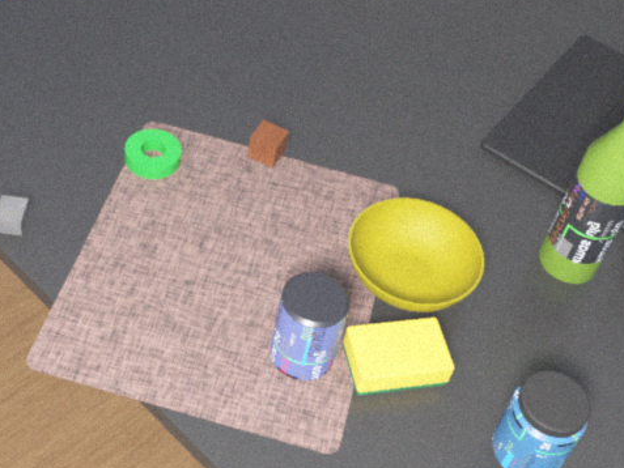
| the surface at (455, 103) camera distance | 1.53 meters |
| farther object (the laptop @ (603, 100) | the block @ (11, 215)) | the laptop |
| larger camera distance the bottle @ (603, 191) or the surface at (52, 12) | the surface at (52, 12) |
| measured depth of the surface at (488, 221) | 1.39 meters |
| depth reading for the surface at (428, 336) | 1.21 meters |
